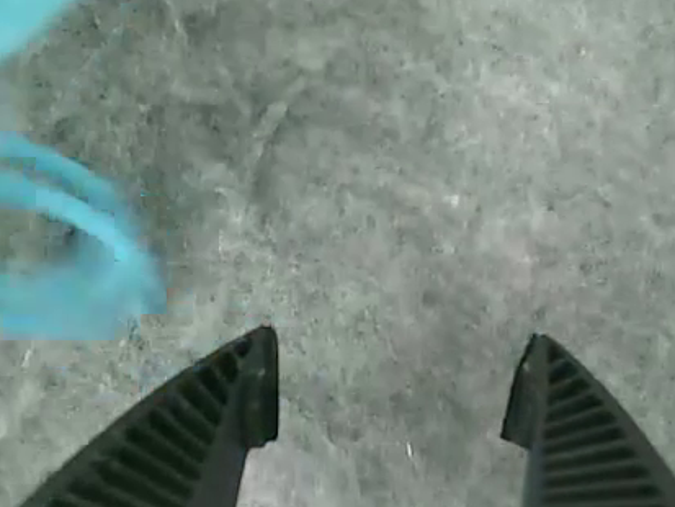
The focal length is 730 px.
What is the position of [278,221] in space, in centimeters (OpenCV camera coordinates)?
(-1.5, -0.8, 19.2)

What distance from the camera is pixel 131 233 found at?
0.624 ft

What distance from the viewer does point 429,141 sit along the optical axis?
0.20 m

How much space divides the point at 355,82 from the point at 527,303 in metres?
0.07

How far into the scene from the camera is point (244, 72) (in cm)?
19.8

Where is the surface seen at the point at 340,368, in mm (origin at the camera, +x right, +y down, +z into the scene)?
(1, 29, 187)

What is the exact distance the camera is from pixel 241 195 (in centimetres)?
19.3

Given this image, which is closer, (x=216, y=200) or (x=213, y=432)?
(x=213, y=432)

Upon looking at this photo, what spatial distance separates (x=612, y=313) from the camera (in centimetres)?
19.1

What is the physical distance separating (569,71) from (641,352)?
7.7 cm

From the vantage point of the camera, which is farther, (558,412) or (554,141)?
(554,141)

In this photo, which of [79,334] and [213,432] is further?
[79,334]

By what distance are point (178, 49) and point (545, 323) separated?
0.397 ft

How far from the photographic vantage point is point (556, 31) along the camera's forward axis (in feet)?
0.67

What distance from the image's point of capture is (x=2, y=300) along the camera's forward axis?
0.614 feet

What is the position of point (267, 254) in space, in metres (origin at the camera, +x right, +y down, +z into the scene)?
(-0.018, 0.000, 0.191)

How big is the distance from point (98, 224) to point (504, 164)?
10.7 cm

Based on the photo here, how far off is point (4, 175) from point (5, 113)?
0.02m

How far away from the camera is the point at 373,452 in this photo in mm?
184

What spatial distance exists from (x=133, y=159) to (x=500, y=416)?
0.12m

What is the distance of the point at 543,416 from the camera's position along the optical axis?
0.358ft
